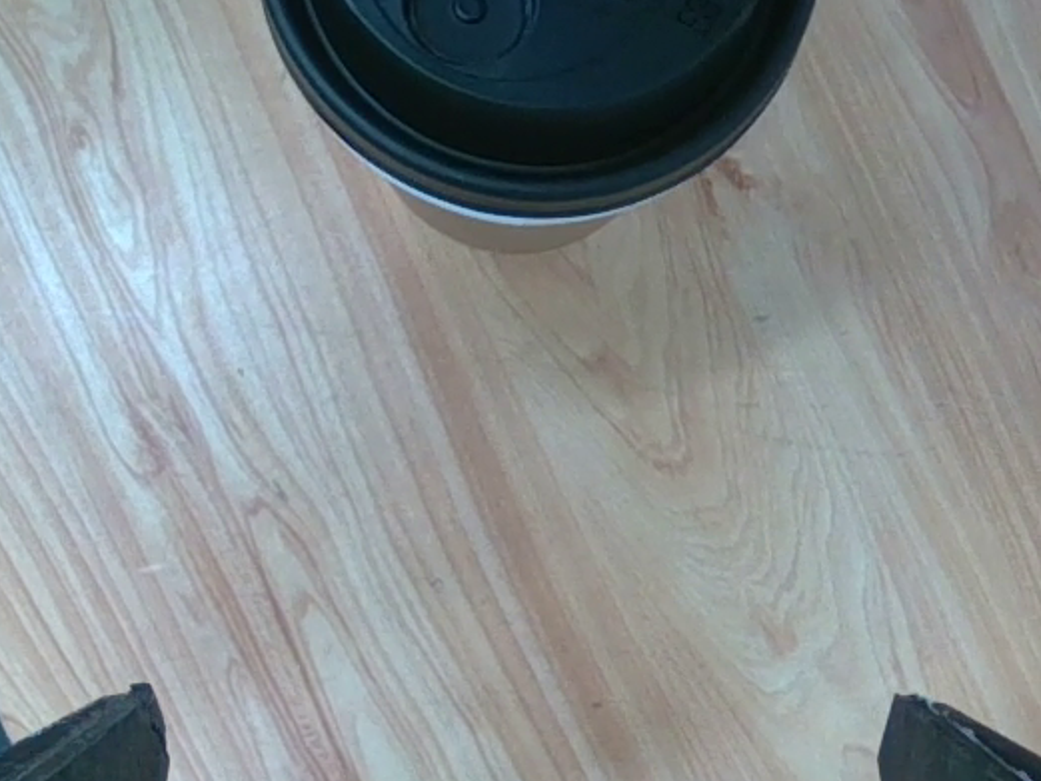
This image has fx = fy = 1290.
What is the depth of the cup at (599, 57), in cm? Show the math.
True span ≈ 7.9 cm
Edges: (282, 57), (794, 57)
Span in pixels = 794 − 282 = 512 px
Depth = focal length × true span ÷ span in pixels = 1290 × 7.9 ÷ 512 = 19.9 cm
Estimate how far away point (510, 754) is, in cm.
30.2
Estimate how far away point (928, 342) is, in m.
0.30
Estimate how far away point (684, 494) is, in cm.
30.1
